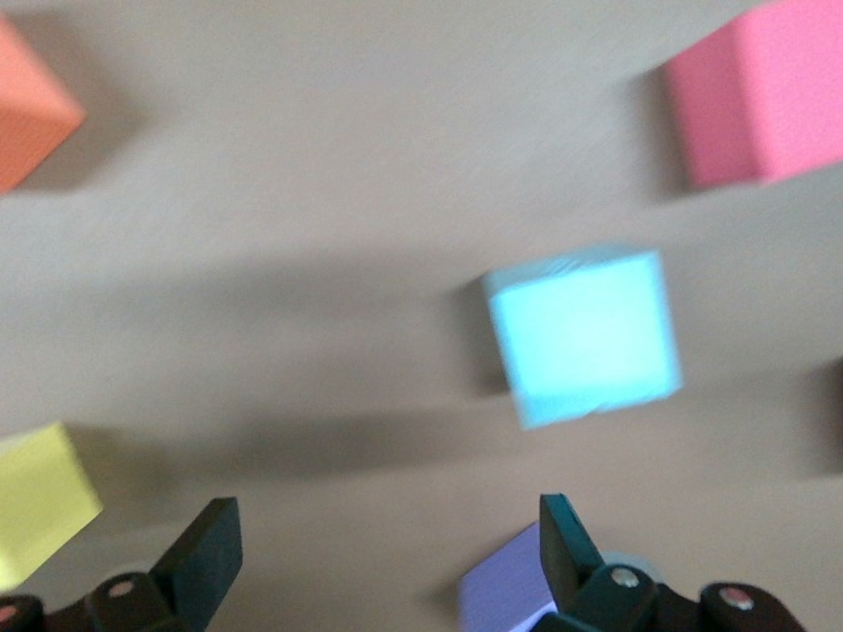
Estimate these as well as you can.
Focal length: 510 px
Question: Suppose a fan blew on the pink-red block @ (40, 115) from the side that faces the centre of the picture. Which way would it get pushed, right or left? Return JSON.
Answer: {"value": "left"}

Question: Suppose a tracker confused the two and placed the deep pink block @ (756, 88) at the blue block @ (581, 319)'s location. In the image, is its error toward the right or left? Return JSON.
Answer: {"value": "left"}

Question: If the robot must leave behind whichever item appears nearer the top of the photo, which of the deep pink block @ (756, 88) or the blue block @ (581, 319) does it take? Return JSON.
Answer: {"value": "the blue block"}

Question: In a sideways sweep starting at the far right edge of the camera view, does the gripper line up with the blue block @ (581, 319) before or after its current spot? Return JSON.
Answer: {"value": "before"}

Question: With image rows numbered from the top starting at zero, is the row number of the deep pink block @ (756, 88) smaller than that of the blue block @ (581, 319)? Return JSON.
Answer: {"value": "yes"}

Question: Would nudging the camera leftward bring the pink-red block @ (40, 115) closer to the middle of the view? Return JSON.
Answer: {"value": "yes"}

